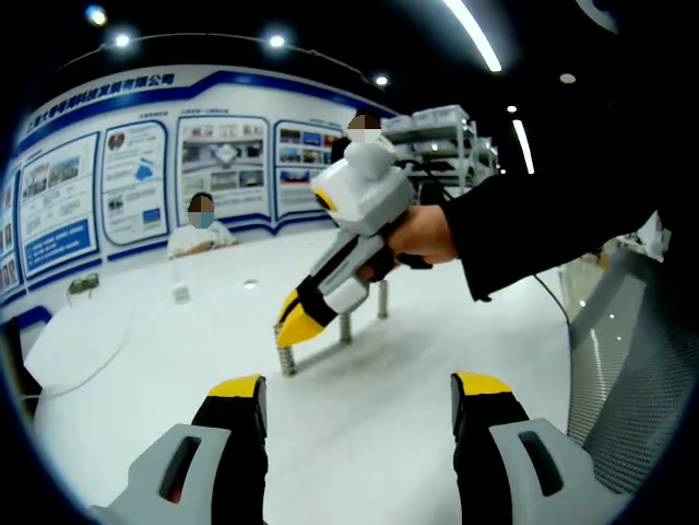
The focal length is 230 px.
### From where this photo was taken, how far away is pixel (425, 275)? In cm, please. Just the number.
52.7

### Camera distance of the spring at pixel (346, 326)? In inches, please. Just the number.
10.8

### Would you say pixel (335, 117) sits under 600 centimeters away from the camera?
yes

